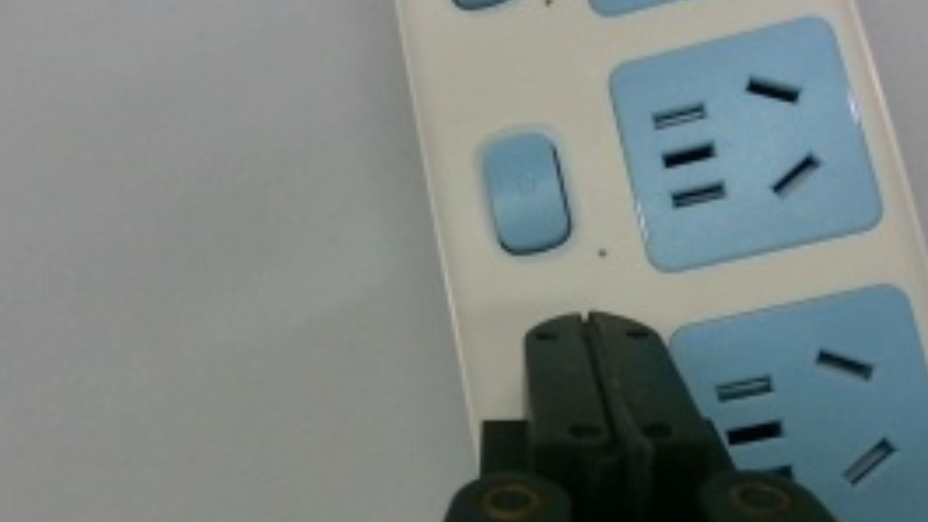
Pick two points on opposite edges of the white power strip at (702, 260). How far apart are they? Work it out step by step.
True size: about 6.9 cm
Endpoints: (454, 306), (916, 222)
Apparent size = sqrt((916 - 454)^2 + (306 - 222)^2) = 470 px
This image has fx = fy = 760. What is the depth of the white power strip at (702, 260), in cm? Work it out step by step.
Distance from the camera = focal length * true size / apparent size = 760 * 6.9 / 470 = 11.2 cm
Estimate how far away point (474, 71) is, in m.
0.12
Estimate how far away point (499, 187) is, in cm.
11.7
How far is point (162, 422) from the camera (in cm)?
15.4
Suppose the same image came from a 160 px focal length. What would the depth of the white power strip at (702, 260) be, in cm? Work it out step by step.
Distance from the camera = focal length * true size / apparent size = 160 * 6.9 / 470 = 2.3 cm
